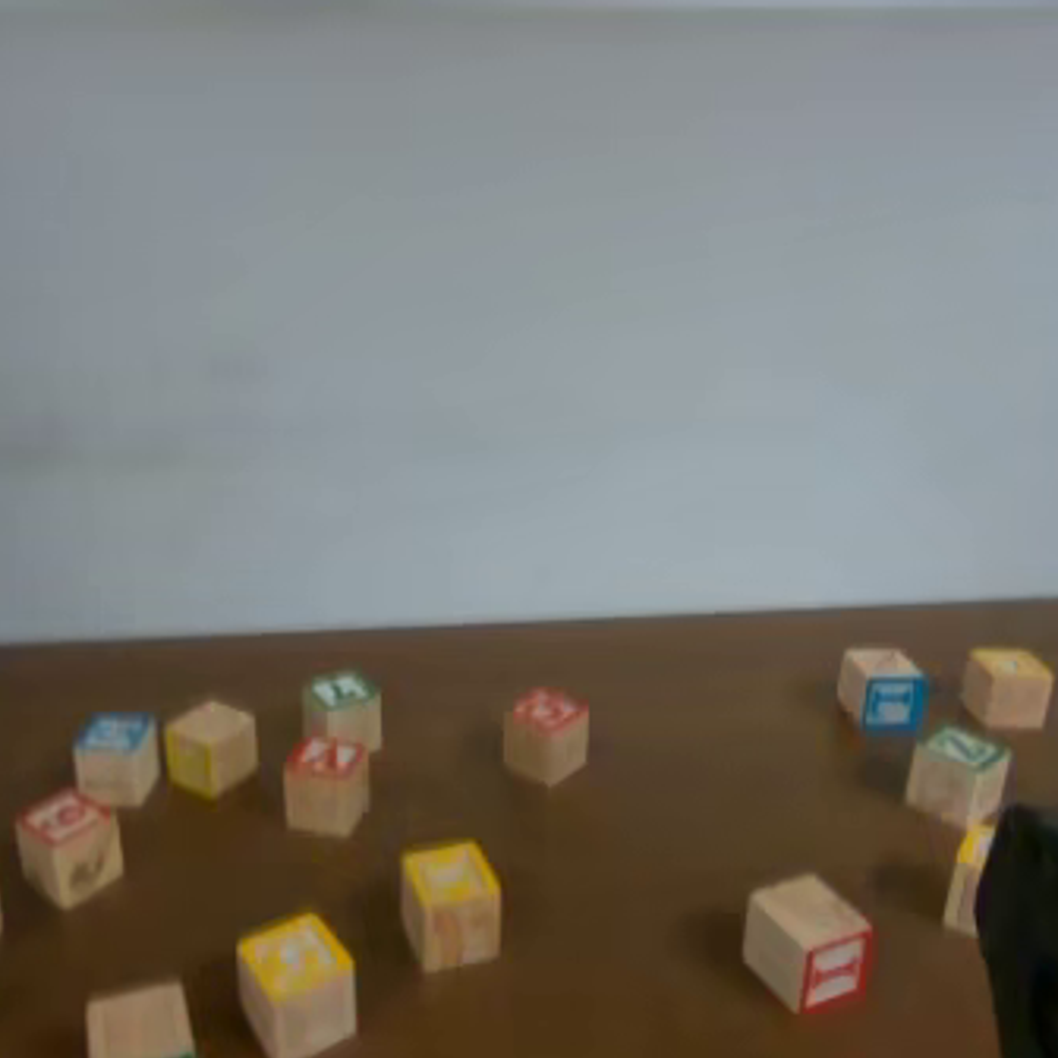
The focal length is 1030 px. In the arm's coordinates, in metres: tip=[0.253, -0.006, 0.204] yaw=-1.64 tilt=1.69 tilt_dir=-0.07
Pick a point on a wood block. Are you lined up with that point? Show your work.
Wood block: at (212, 732)
Spot straight below the gripper: below the image
Gap right in the image ≈ -0.095 m
Gap up in the image ≈ 0.344 m
Image right, in the arm's axes = (cos(yaw), sin(yaw)) = (cos(-1.64), sin(-1.64)) = (-0.069, -0.998)
Image up, in the arm's axes = (-sin(yaw), cos(yaw)) = (0.998, -0.069)
Move = gap right · image right + gap up · image up = -0.095 · (-0.069, -0.998) + 0.344 · (0.998, -0.069) = (0.350, 0.071) m
New position = tip + move = (0.253, -0.006) + (0.350, 0.071) = (0.603, 0.065) m
Distance to move = √(0.350² + 0.071²) = 0.357 m
Lined up (within 0.02 m)? 0.357 ≥ 0.02, so no
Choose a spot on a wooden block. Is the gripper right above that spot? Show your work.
Wooden block: at (451, 895)
Spot straight below the gripper: below the image
Gap right in the image ≈ 0.014 m
Gap up in the image ≈ 0.230 m
Image right, in the arm's axes = (cos(yaw), sin(yaw)) = (cos(-1.64), sin(-1.64)) = (-0.069, -0.998)
Image up, in the arm's axes = (-sin(yaw), cos(yaw)) = (0.998, -0.069)
Move = gap right · image right + gap up · image up = 0.014 · (-0.069, -0.998) + 0.230 · (0.998, -0.069) = (0.229, -0.030) m
New position = tip + move = (0.253, -0.006) + (0.229, -0.030) = (0.482, -0.036) m
Distance to move = √(0.229² + (-0.030)²) = 0.231 m
Lined up (within 0.02 m)? 0.231 ≥ 0.02, so no
